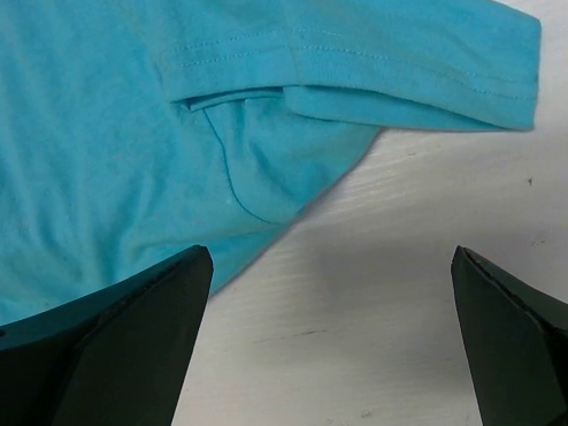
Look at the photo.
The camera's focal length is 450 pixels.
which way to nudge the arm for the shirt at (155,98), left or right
Left
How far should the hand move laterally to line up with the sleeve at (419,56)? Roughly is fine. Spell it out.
Three centimetres to the right
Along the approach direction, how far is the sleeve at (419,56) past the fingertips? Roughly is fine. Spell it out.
Six centimetres
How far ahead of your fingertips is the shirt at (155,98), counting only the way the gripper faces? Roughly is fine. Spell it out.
Eight centimetres
